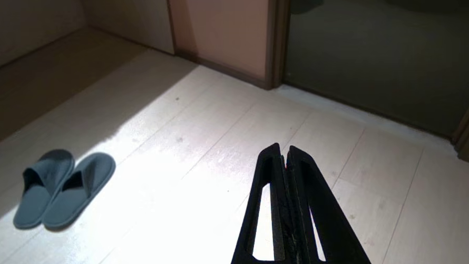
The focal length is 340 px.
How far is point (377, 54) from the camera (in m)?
1.086
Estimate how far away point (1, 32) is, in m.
1.310
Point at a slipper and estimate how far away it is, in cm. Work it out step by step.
Pixel: (44, 175)
Opposite edges: (15, 225), (60, 149)
Span in pixels = √((60 - 15)² + (225 - 149)²) = 88 px
Real span ≈ 25.9 cm
Distance from the camera = focal length × real span / span in pixels = 340 × 25.9 / 88 = 100.1 cm
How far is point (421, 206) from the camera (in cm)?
97.2
